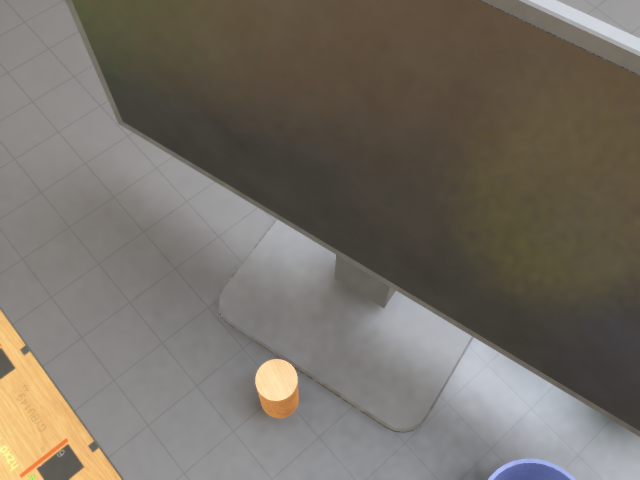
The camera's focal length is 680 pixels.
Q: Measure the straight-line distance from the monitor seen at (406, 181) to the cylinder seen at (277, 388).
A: 214 millimeters
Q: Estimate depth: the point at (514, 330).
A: 483 millimeters
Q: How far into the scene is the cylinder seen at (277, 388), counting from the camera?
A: 533 millimeters
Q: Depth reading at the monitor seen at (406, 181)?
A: 409 millimeters
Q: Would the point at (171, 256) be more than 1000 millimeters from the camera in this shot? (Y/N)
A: N
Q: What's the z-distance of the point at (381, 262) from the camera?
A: 523 millimeters
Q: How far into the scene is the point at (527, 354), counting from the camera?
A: 501 millimeters
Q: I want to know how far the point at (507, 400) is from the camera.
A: 600 millimeters
